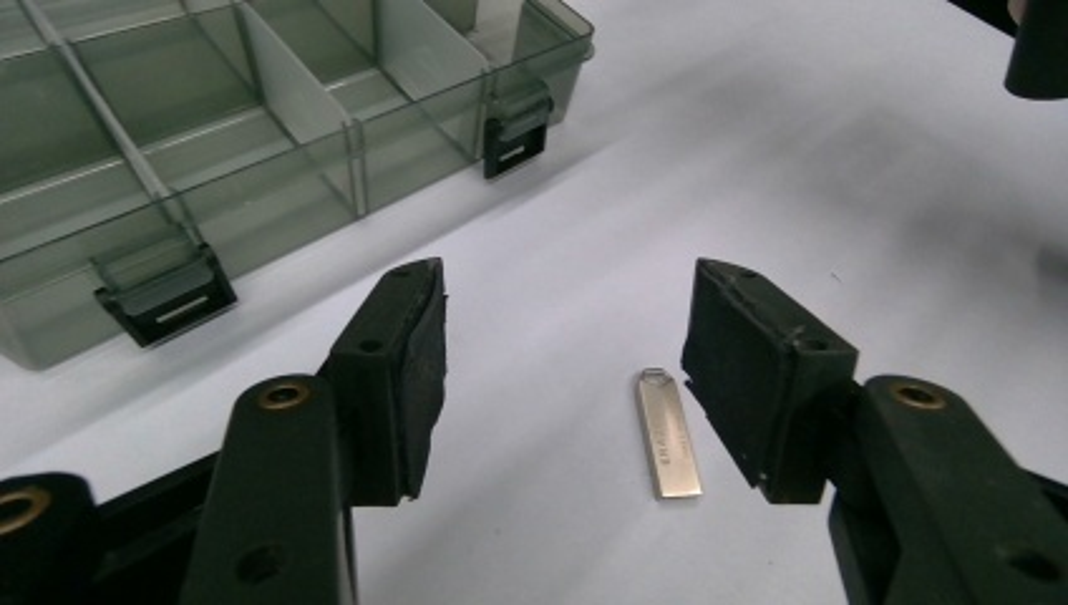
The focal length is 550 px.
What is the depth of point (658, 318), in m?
0.18
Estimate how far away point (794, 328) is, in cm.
8.1
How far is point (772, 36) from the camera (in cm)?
29.8
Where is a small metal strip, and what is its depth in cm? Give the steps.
Location: (673, 462)
Opposite edges: (649, 368), (680, 495)
Size in pixels = √((680 - 649)² + (495 - 368)²) = 131 px
True size ≈ 3.8 cm
Distance from the camera = focal length · true size / size in pixels = 550 · 3.8 / 131 = 16.0 cm
